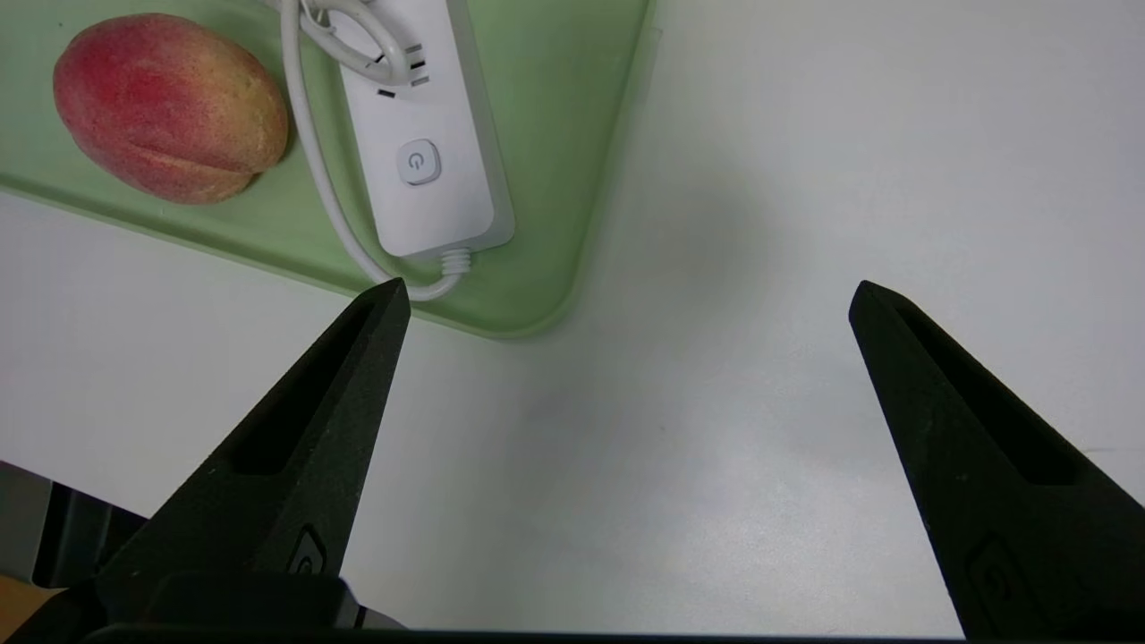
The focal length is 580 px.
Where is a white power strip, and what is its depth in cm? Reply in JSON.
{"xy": [423, 122], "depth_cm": 22.1}
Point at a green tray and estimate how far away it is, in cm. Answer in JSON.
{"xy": [555, 43], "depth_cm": 24.2}
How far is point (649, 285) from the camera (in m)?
0.241
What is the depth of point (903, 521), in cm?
22.7
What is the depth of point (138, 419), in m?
0.291
